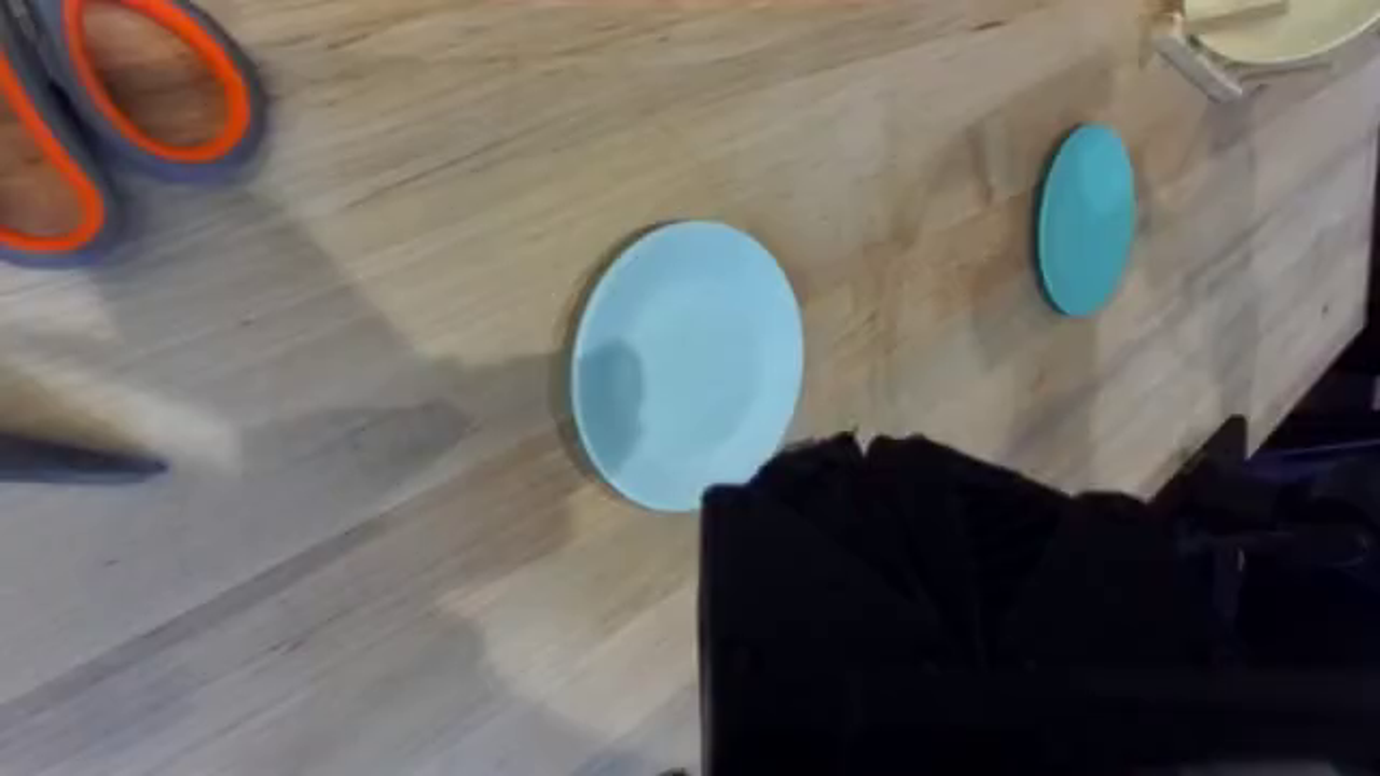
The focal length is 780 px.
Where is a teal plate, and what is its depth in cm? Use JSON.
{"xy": [686, 365], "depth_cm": 31.0}
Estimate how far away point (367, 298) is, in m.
0.237
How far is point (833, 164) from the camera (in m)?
0.350
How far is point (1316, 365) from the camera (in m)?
0.844
